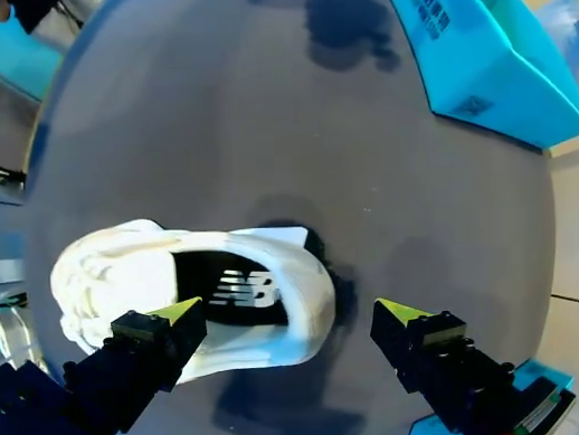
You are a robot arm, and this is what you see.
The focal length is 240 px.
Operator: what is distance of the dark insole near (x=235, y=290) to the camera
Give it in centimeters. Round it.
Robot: 16 centimeters.
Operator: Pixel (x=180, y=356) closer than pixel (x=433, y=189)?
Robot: Yes.
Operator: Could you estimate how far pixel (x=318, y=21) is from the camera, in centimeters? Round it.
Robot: 23 centimeters.
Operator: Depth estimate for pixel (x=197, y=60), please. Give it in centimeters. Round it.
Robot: 22 centimeters.
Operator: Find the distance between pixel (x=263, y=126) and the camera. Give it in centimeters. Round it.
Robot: 22 centimeters.
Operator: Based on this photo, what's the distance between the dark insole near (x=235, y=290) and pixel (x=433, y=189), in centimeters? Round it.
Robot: 22 centimeters.
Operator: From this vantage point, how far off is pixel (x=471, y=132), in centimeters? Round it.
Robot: 22 centimeters.
